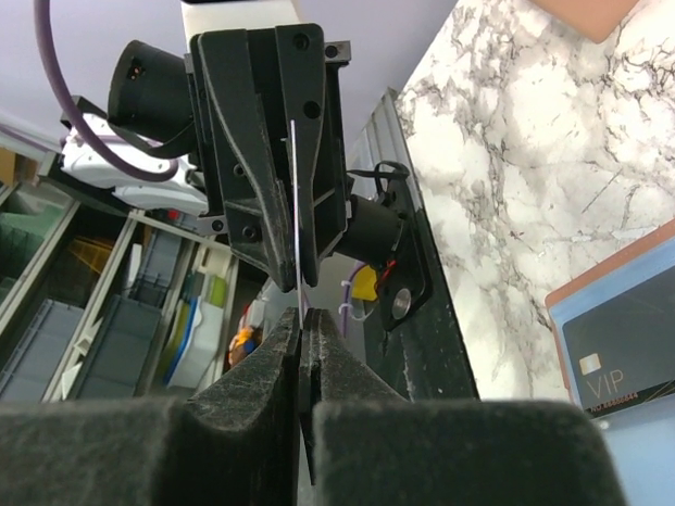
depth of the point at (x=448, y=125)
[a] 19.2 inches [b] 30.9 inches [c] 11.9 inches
a
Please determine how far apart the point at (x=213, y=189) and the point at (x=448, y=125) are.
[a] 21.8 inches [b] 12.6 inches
b
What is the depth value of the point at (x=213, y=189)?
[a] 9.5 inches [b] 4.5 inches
a
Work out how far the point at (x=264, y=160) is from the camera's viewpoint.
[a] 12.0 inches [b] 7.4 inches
b
